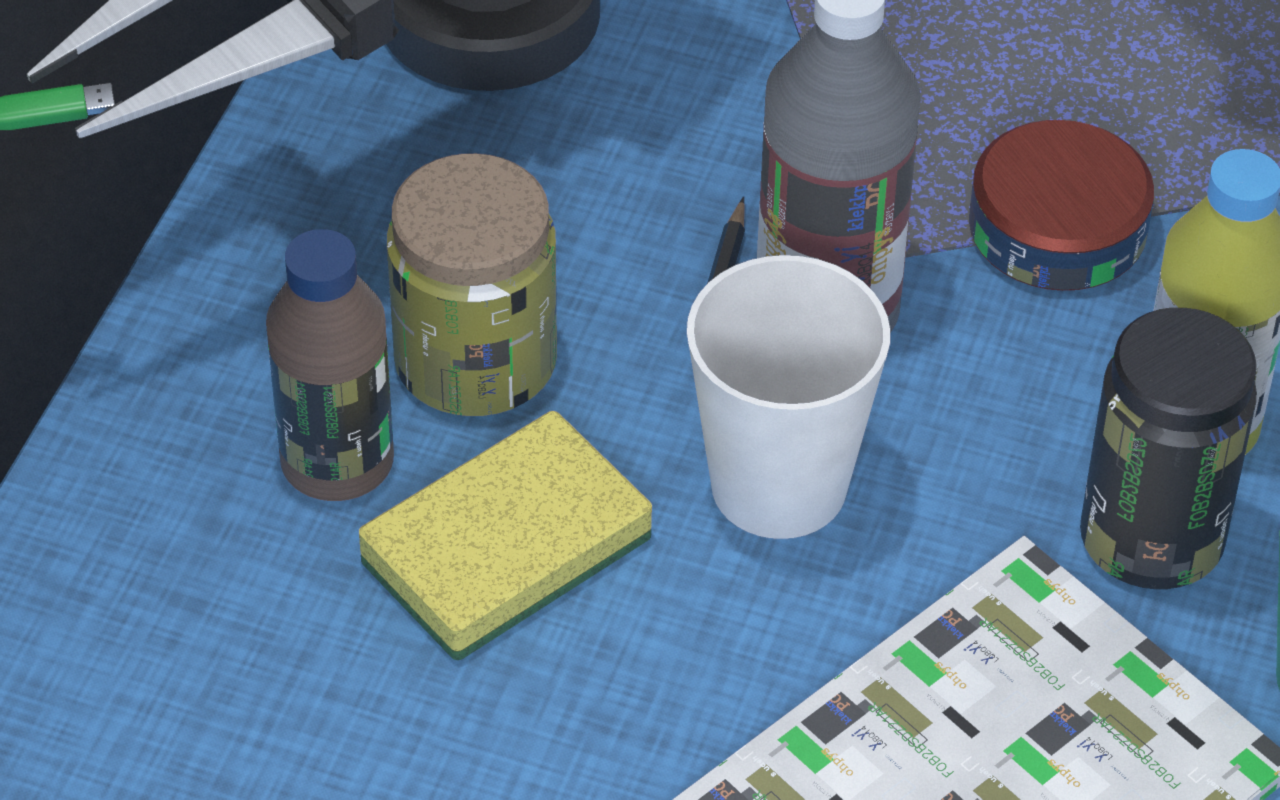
> The jar at column 1169, row 448 and point column 226, row 567: distance?
(A) 0.12 metres
(B) 0.42 metres
(C) 0.27 metres
(D) 0.18 metres
B
> If I'm looking through this camera, how far away is the jar at column 1169, row 448?
(A) 1.57 metres
(B) 3.09 metres
(C) 0.80 metres
A
> Please tell me the depth of the can at column 1061, row 205 as seen from the camera.
(A) 3.22 metres
(B) 0.95 metres
(C) 1.75 metres
C
> what is distance of the sponge at column 505, row 534 to the camera
(A) 2.81 metres
(B) 0.56 metres
(C) 1.64 metres
(D) 0.95 metres
C
> Please report the distance between the lens and the cup at column 785, row 358.
(A) 1.07 metres
(B) 1.67 metres
B
> What's the distance to point column 39, row 231 from the camera position?
(A) 0.99 metres
(B) 1.87 metres
B
